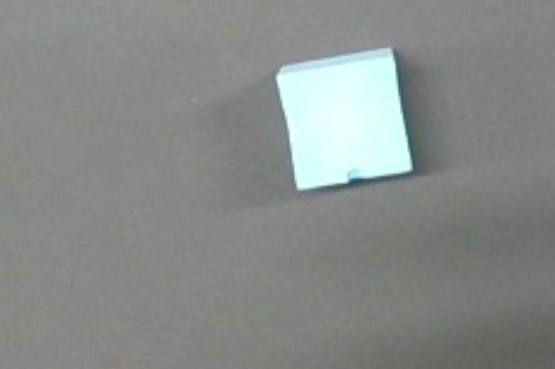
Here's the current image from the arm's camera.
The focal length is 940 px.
Distance of the blue block from the lens? In inches, please. Return JSON.
Answer: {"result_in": 18.4}
How wide do my fingers need to spread to hold the blue block? In inches, please. Return JSON.
Answer: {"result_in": 2.3}
